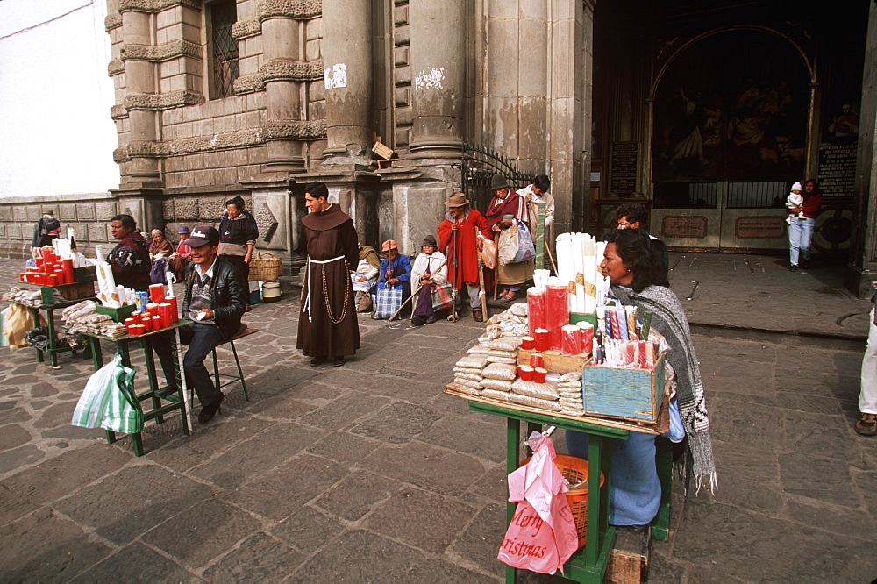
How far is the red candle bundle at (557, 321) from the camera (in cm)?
247.3
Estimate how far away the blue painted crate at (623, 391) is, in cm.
215.6
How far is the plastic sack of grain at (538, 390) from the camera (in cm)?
230.9
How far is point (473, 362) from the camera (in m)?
2.516
